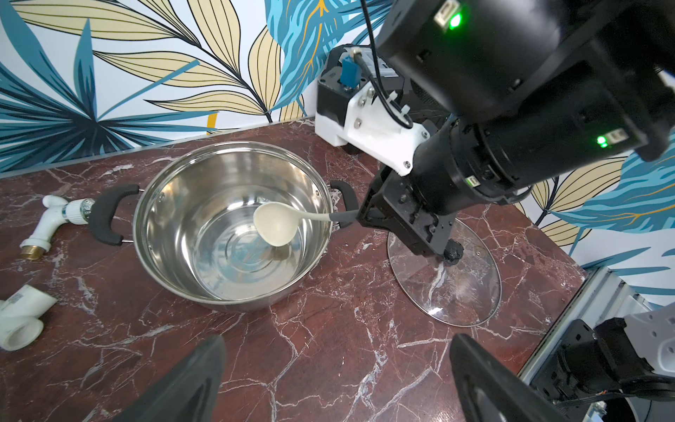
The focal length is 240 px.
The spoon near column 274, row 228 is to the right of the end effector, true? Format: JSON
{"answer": false}
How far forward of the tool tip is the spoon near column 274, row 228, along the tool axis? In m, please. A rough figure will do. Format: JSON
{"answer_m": 0.29}
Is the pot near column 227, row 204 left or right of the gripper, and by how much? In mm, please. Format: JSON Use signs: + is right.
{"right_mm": -200}
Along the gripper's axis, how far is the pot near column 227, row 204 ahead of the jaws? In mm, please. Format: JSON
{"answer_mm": 328}
